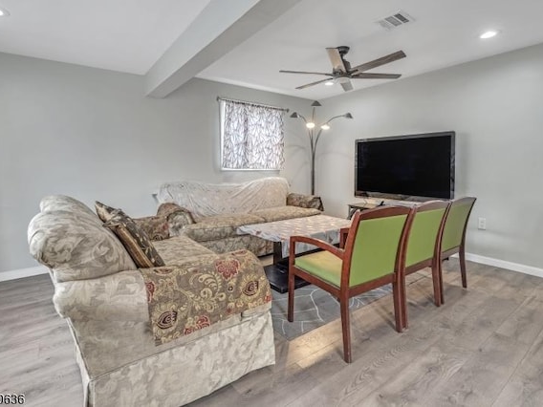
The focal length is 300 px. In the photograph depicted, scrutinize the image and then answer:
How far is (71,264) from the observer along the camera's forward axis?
118cm

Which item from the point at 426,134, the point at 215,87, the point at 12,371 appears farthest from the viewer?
the point at 215,87

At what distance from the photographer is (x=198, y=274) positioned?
1.46 m

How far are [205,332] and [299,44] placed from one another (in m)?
2.72

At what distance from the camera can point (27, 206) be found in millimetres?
3335

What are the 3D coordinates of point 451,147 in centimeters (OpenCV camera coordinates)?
(210, -65, 348)

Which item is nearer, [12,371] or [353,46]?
[12,371]

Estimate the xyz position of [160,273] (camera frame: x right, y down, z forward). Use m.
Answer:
(-0.50, 0.32, 1.39)

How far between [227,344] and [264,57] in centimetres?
296

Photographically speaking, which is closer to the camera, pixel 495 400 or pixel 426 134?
pixel 495 400

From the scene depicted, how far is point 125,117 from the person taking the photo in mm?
3763

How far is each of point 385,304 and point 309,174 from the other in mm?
3383

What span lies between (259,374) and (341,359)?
1.63 ft

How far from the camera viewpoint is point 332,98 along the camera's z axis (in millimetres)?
5205

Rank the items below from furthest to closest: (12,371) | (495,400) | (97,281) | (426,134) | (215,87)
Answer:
(215,87), (426,134), (12,371), (495,400), (97,281)

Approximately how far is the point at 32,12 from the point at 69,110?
125 cm

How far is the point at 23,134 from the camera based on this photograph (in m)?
3.25

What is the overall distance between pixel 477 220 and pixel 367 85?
2.41m

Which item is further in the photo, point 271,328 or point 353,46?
point 353,46

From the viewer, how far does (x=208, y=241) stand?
3.43 m

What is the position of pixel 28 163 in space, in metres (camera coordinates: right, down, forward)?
(-2.59, -0.42, 3.30)

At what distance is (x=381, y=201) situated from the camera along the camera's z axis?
4.45 m

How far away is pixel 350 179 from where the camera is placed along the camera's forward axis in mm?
5006
